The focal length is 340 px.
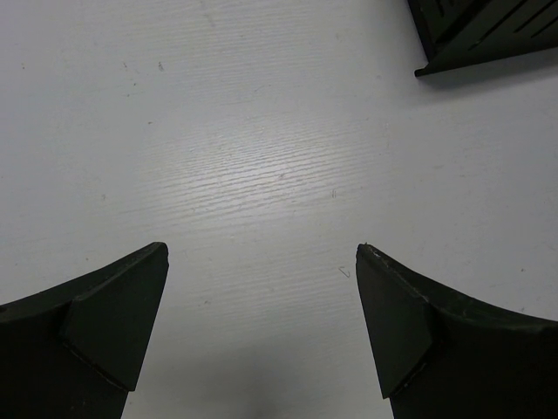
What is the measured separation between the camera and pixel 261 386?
0.280 meters

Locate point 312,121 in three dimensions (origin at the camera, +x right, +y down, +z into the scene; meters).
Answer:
(0.037, -0.083, 0.311)

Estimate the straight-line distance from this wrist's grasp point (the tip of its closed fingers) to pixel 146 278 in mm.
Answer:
48

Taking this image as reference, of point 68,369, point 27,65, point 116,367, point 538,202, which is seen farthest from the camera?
point 538,202

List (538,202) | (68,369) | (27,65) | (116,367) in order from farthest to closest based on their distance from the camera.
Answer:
(538,202) > (27,65) > (116,367) > (68,369)

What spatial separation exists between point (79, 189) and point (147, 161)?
0.061 m

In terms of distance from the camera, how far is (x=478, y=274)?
1.003 ft

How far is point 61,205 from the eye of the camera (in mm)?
285

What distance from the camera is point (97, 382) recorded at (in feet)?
0.302

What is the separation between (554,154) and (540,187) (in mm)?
36

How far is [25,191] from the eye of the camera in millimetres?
283

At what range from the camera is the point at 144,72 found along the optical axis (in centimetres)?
30.4

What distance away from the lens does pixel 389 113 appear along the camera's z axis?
1.044 feet

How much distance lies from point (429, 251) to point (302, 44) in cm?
22.3

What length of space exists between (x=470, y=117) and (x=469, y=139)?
0.072 ft

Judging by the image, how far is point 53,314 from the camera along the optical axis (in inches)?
2.90

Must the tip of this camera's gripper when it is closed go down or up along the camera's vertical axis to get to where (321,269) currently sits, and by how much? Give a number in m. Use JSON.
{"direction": "down", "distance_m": 0.032}

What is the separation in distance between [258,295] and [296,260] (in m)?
0.044

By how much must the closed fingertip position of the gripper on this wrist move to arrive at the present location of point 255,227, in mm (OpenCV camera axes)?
(-9, -4, 146)

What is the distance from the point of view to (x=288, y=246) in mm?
296

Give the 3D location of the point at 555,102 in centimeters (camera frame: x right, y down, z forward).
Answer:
(27.9, -10.9, 33.4)

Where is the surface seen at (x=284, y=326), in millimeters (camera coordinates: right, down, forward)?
(10, 95, 287)

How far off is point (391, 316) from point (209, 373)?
0.218 metres

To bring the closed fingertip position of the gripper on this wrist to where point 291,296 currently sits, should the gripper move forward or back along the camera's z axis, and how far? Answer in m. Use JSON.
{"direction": "forward", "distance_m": 0.141}

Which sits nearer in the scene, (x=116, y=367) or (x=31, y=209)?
(x=116, y=367)

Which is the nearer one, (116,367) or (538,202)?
(116,367)

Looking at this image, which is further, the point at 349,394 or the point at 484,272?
the point at 484,272
